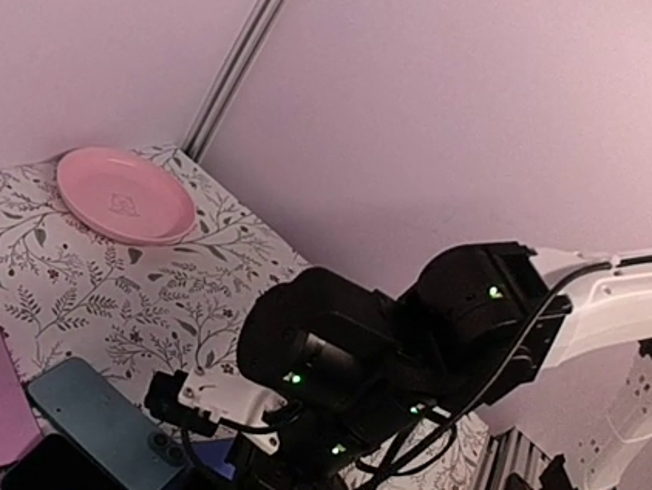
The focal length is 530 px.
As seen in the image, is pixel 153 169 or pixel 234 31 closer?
pixel 153 169

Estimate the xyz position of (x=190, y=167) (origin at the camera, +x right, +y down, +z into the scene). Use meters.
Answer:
(-0.224, -0.130, 0.853)

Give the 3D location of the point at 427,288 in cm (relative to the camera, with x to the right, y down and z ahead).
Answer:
(5.9, 2.5, 30.2)

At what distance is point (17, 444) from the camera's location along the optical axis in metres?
0.338

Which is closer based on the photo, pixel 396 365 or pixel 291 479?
pixel 396 365

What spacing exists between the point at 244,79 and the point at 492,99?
0.407 meters

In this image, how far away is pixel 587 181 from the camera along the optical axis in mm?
667

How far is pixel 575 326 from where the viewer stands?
0.905 feet

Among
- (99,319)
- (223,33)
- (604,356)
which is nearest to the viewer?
(99,319)

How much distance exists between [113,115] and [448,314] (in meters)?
0.600

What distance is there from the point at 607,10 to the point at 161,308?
68.8 centimetres

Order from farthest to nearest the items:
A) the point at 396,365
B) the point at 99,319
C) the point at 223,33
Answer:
the point at 223,33 → the point at 99,319 → the point at 396,365

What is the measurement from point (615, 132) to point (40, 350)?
0.731 metres

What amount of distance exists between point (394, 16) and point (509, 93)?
7.90 inches

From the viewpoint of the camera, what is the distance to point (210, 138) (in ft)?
2.982

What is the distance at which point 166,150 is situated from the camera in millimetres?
850

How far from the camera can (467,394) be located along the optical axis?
0.268 metres

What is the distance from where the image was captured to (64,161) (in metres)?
0.620

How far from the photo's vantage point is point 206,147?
3.009 ft

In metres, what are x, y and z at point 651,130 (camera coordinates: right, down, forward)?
(0.442, -0.153, 0.613)

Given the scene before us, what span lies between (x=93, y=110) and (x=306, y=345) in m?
0.553

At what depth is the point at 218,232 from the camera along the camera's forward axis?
0.748 metres

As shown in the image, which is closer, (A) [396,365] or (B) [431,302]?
(A) [396,365]
